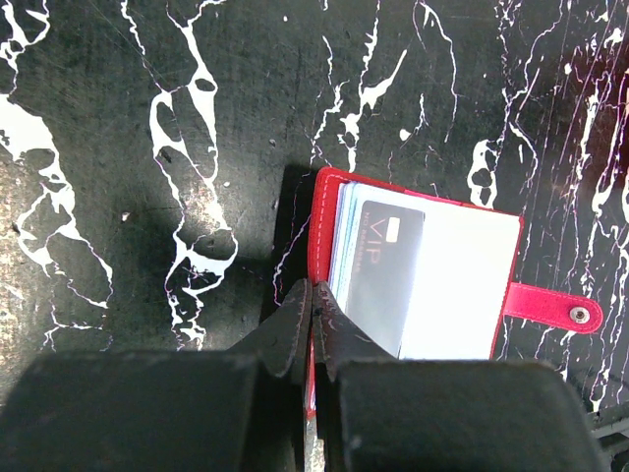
Prompt: Pixel (301, 296) vs pixel (381, 183), which is nearer the lens? Tell me briefly.
Response: Pixel (301, 296), it seems.

Prompt: Compare the depth of the dark VIP card at (383, 265) and pixel (59, 344). Which is farther? Tell me briefly.
Response: The dark VIP card at (383, 265), I'd say.

Prompt: Find which of pixel (304, 228) and pixel (548, 137) lies farther from the camera. Answer in a sentence.
Response: Pixel (548, 137) is farther.

Prompt: Pixel (494, 205) is how far from the camera? Answer in a sentence.
Response: It's roughly 22.8 cm from the lens.

Prompt: Depth reading at pixel (383, 331)? Tell me briefly.
Response: 18.7 cm or so.

Prompt: What is the distance between the dark VIP card at (383, 265) and pixel (301, 296), measured point to point? Tell me briefly.
Response: ~6.4 cm

